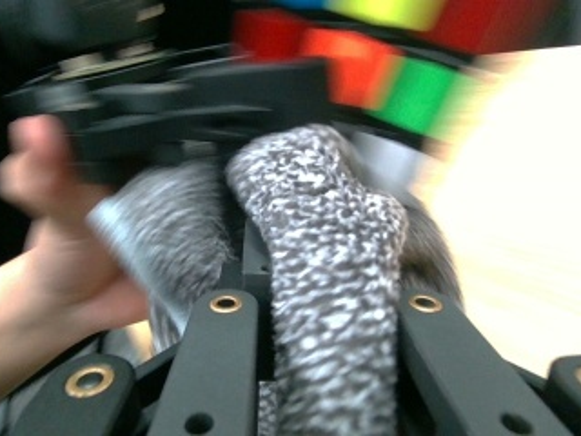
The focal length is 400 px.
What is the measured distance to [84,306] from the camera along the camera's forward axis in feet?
0.609

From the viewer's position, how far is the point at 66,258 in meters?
0.158

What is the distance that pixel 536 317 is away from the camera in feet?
0.706

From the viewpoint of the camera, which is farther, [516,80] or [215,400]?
[516,80]

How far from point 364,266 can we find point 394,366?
0.018m

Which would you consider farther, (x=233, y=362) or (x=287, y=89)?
(x=287, y=89)

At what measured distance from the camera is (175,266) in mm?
119

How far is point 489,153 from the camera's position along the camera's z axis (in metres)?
0.363

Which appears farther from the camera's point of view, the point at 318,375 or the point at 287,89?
the point at 287,89

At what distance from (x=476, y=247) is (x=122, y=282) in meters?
0.223

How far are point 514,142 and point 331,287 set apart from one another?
35.8 cm

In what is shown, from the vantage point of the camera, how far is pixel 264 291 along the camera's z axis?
78mm

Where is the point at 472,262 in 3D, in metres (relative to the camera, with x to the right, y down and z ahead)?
(0.118, 0.029, 0.263)

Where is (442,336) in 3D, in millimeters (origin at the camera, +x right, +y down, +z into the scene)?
(25, 20, 67)

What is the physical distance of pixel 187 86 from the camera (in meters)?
0.097

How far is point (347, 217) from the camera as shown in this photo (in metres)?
0.078

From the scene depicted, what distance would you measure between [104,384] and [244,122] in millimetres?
66
